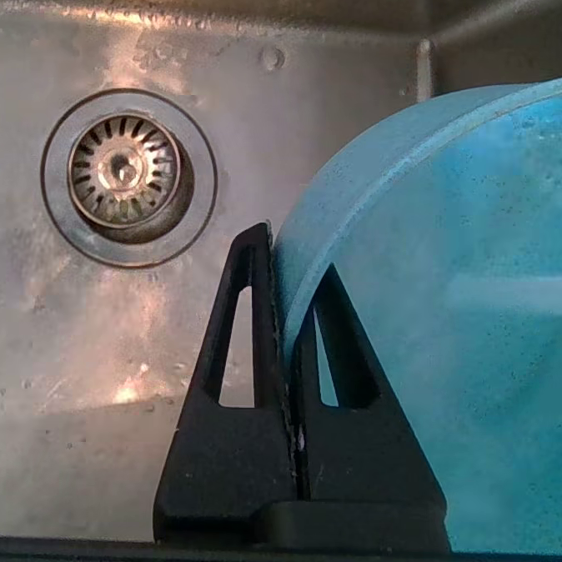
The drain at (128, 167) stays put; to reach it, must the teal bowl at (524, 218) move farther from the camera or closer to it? farther
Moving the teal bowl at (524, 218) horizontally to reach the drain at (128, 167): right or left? left
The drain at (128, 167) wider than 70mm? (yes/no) yes
